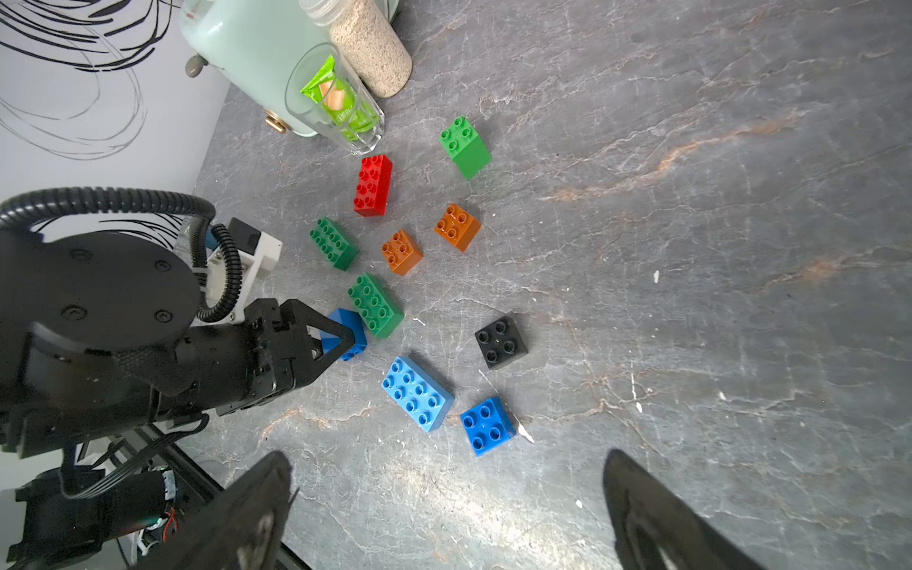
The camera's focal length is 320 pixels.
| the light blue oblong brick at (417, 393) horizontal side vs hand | left |
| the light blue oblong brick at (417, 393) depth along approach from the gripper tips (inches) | 5.9 |
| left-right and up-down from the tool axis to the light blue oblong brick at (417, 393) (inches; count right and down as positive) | -1.1, 4.7 |
